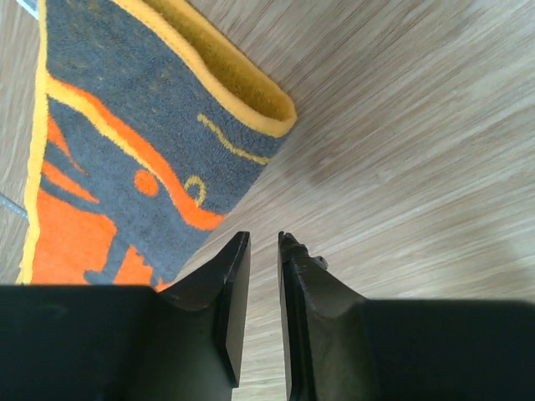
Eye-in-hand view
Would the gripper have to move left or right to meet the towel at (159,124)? left
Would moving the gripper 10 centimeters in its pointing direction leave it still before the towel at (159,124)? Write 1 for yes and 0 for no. 0
